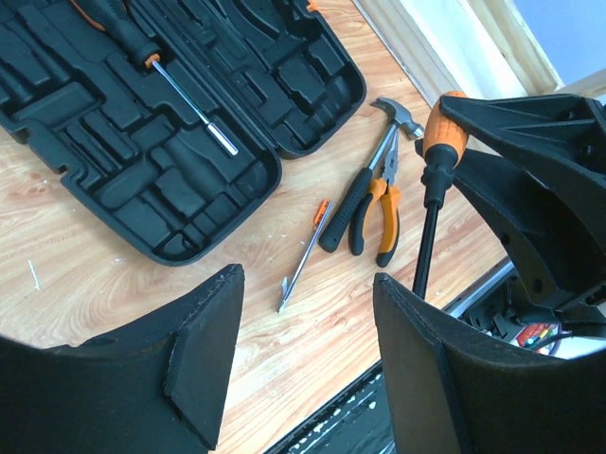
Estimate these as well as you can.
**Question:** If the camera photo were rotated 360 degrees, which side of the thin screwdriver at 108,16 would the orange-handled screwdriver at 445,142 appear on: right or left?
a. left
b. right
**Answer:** b.

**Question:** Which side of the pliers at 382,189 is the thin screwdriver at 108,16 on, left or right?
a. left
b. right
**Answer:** a.

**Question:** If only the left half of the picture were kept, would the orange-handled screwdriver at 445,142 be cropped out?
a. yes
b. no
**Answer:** a.

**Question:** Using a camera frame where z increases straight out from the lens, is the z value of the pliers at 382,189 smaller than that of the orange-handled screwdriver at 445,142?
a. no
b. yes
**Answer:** a.

